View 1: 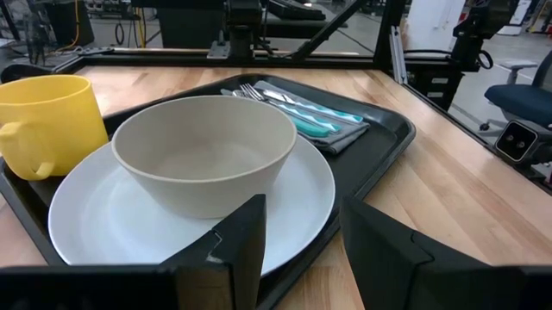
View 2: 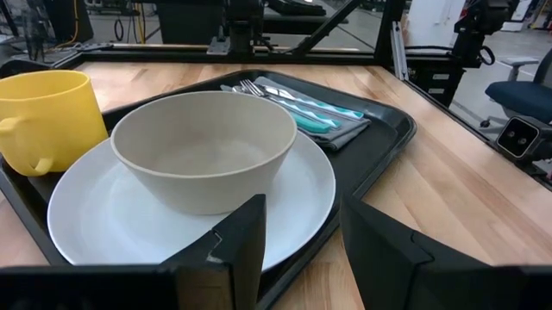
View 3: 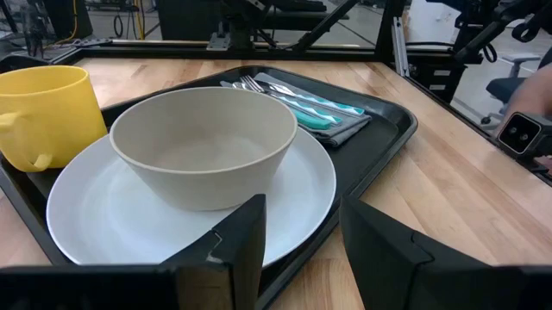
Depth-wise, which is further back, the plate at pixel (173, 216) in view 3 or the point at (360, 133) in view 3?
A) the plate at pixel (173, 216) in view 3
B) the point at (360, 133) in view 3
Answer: B) the point at (360, 133) in view 3
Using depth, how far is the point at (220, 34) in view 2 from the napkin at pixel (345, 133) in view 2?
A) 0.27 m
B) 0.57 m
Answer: B) 0.57 m
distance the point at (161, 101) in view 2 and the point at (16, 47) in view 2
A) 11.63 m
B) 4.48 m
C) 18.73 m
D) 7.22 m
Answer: B) 4.48 m
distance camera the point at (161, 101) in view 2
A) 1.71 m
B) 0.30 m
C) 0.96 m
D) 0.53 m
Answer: B) 0.30 m
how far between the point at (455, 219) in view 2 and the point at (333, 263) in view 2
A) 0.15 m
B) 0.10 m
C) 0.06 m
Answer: A) 0.15 m
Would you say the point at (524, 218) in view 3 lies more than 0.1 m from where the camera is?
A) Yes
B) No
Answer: A) Yes
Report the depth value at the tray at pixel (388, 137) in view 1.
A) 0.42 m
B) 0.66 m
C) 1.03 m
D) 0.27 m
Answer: A) 0.42 m
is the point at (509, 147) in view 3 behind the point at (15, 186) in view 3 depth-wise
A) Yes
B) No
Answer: A) Yes
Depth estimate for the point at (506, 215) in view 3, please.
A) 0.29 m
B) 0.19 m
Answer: A) 0.29 m
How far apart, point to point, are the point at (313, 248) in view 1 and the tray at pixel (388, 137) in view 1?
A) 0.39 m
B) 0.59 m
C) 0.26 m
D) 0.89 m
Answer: C) 0.26 m
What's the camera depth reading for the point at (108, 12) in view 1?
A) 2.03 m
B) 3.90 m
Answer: B) 3.90 m
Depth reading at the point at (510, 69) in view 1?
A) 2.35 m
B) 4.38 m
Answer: A) 2.35 m
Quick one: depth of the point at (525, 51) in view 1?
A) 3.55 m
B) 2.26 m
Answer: A) 3.55 m
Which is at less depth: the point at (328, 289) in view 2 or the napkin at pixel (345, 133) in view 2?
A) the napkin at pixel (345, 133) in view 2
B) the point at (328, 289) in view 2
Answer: B) the point at (328, 289) in view 2
